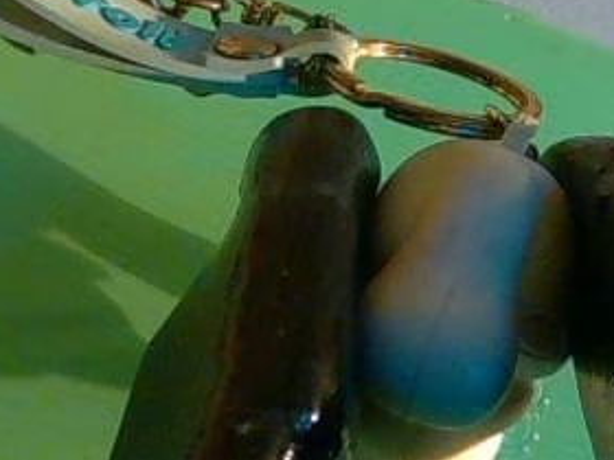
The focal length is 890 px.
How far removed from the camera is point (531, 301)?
0.081 m

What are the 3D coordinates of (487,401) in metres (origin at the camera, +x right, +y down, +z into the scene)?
(0.016, 0.015, 0.078)

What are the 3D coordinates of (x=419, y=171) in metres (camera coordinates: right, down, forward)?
(0.011, -0.006, 0.089)

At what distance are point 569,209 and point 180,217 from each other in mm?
83

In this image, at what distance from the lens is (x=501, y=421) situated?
87 mm

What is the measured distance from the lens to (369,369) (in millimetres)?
79

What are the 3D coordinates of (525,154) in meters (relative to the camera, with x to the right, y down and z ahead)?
(0.024, -0.009, 0.096)

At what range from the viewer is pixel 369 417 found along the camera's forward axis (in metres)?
0.085

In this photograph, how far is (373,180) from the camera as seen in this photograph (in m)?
0.092

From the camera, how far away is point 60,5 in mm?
106

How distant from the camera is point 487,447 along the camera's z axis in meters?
0.093

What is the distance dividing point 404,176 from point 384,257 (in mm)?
11

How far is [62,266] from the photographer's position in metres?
0.145

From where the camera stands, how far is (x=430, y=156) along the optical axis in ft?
0.295

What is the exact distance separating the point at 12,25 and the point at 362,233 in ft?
0.180
